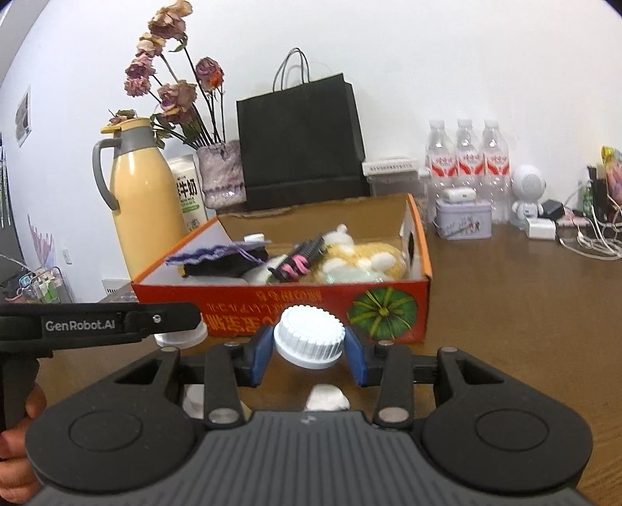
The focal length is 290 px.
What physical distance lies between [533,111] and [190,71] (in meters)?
0.874

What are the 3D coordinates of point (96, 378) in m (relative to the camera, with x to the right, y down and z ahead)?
(-0.236, 0.130, 0.238)

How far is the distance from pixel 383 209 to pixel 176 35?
1.583 ft

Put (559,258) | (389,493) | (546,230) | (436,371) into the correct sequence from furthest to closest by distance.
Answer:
(546,230) > (559,258) > (436,371) > (389,493)

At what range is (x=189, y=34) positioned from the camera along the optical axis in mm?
588

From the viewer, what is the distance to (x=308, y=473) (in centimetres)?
4.0

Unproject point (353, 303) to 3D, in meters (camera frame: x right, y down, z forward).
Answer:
(0.035, 0.035, 0.232)

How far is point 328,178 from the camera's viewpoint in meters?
0.539

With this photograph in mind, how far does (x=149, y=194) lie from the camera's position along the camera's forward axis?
433 mm

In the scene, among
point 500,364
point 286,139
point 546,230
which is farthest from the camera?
point 286,139

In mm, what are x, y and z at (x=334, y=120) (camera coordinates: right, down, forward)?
(46, -258, 491)

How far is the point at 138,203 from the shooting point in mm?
424

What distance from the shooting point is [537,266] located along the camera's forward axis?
1.055 feet

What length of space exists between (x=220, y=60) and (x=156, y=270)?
1.966ft

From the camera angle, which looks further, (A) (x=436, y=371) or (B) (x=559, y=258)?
(B) (x=559, y=258)

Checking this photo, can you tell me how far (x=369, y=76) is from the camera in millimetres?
533

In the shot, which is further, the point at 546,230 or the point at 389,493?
the point at 546,230

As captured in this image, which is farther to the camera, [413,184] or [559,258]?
[413,184]

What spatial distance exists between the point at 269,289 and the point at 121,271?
1101mm

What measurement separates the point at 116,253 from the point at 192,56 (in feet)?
2.709

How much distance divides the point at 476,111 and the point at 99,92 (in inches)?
48.83

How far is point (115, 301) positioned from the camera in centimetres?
42.6

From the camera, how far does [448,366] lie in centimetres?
7.8
